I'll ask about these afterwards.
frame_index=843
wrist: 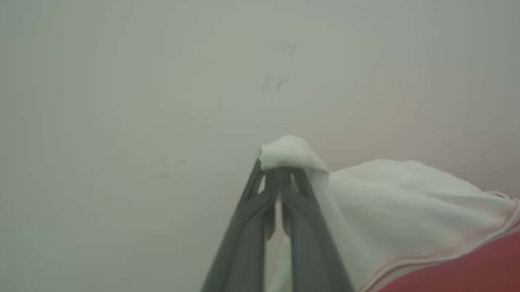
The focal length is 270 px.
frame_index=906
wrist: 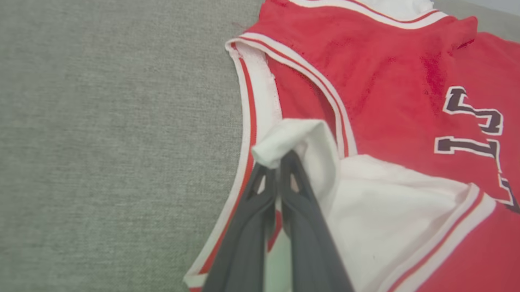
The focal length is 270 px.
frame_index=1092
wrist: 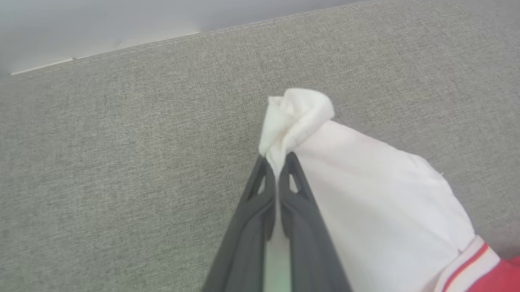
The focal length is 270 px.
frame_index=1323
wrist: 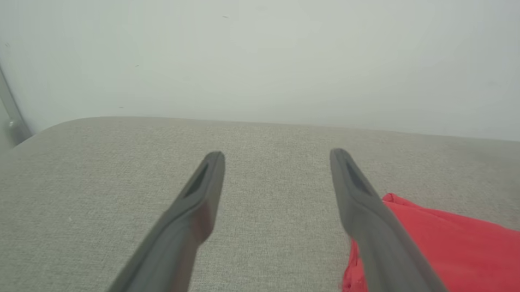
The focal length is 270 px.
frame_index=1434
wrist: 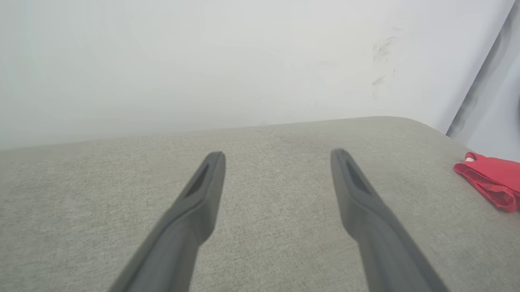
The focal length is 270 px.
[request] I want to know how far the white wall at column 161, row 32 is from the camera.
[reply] 48.6 cm
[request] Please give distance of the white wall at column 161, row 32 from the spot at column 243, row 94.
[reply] 20.3 cm
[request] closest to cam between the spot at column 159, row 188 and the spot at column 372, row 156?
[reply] The spot at column 159, row 188
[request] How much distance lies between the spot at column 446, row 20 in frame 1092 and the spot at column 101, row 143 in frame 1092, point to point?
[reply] 26.6 cm
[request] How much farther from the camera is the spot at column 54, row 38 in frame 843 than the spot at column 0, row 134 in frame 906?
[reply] 10.7 cm
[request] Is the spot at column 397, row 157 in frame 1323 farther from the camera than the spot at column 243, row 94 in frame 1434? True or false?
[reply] False
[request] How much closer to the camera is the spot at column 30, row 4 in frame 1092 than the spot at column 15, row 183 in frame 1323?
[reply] 6.6 cm
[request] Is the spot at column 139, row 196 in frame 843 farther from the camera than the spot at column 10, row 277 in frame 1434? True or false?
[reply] True
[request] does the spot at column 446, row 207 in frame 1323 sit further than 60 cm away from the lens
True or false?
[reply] False
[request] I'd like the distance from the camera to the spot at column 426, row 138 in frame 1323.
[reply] 45.9 cm
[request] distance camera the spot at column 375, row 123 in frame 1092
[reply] 16.8 cm
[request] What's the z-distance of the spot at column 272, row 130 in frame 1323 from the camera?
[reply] 47.6 cm
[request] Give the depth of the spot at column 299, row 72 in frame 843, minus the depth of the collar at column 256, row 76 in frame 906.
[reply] 6.7 cm
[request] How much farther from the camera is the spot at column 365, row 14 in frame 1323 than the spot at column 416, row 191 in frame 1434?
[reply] 21.8 cm
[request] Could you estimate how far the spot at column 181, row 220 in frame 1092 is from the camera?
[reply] 15.4 cm
